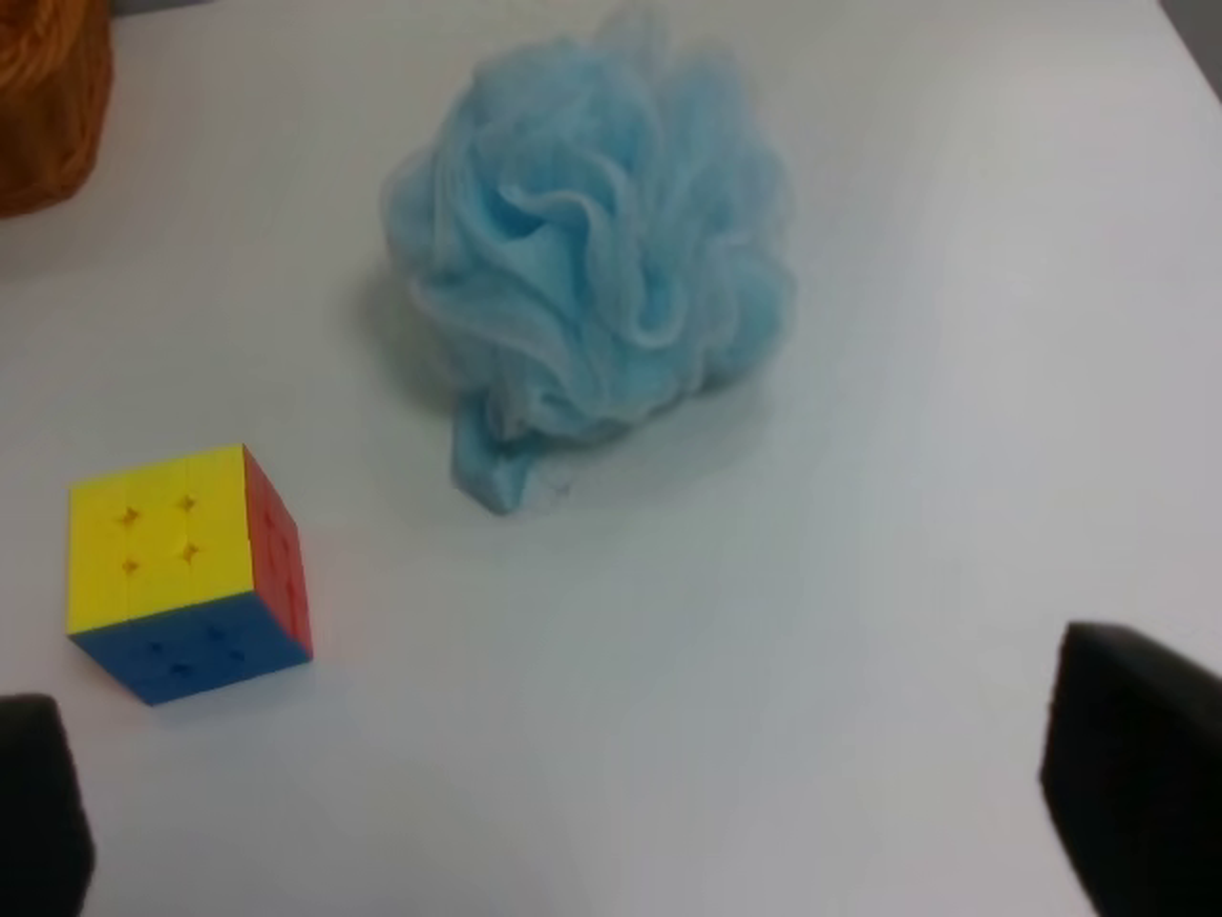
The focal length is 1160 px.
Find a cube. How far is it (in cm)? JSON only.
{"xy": [182, 568], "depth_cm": 28.5}
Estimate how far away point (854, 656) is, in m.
0.323
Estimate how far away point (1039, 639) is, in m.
0.324
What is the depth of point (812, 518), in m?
0.347
